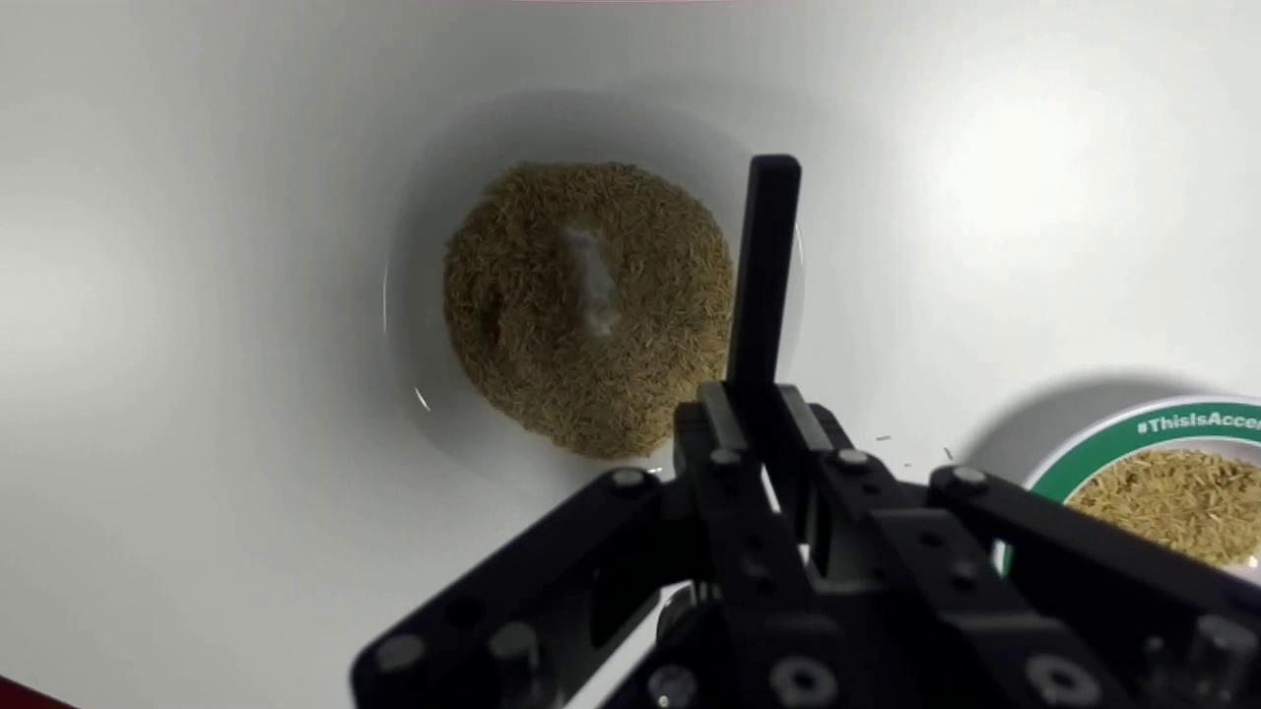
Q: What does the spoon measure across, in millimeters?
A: 11 millimeters
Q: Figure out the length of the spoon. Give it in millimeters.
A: 55 millimeters
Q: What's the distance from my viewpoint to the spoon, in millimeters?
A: 160 millimeters
